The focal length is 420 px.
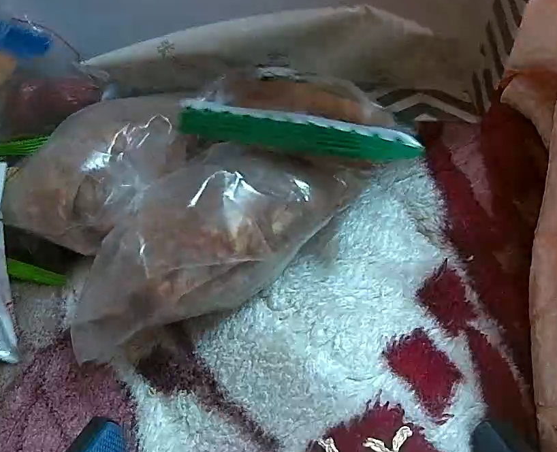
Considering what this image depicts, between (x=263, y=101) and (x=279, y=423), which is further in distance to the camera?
(x=263, y=101)

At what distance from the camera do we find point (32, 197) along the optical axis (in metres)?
0.120

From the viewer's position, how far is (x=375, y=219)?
13.3cm

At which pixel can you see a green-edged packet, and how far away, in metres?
(299, 136), 0.110 metres

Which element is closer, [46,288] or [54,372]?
[54,372]

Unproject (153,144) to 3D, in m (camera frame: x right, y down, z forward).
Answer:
(-0.037, -0.025, 0.119)

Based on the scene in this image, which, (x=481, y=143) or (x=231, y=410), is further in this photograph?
(x=481, y=143)

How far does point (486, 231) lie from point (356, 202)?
4.7 centimetres

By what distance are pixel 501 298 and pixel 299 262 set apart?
6.6 cm

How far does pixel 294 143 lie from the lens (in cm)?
11.1

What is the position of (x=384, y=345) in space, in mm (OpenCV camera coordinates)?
(28, 32, 106)

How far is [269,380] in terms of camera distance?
0.103 metres

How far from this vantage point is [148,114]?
0.400 feet

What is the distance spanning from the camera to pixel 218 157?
113 mm

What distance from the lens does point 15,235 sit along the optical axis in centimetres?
13.4

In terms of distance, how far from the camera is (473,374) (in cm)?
10.3

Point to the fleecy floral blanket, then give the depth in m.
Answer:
(327, 306), 0.113 m

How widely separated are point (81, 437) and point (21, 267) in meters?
0.076

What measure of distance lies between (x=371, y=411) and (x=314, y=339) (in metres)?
0.024
